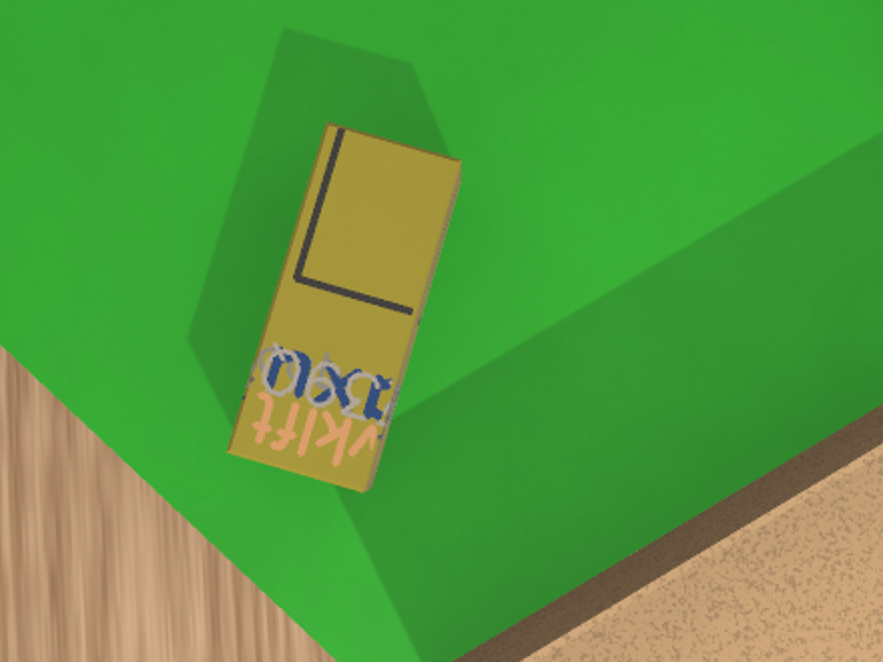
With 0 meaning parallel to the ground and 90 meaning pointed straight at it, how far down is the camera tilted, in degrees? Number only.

86

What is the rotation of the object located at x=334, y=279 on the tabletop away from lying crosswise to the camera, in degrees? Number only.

74

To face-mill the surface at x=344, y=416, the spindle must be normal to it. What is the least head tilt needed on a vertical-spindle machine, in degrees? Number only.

0

